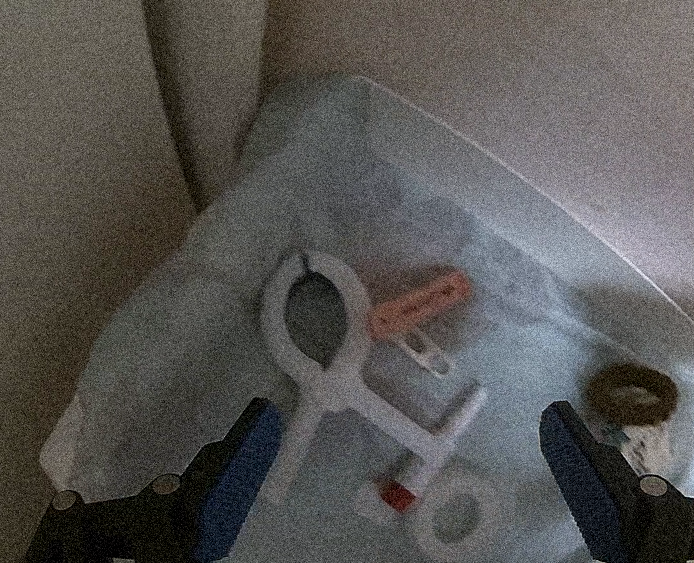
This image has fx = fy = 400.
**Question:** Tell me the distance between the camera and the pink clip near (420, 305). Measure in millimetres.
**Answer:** 156 mm

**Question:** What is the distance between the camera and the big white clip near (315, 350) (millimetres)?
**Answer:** 148 mm

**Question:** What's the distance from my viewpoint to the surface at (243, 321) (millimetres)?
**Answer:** 141 mm

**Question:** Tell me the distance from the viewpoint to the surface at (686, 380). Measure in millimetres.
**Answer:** 179 mm

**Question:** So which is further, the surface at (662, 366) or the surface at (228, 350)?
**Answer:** the surface at (662, 366)

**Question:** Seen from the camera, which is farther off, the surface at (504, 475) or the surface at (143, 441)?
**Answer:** the surface at (504, 475)

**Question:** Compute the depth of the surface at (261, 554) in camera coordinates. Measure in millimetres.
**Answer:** 119 mm

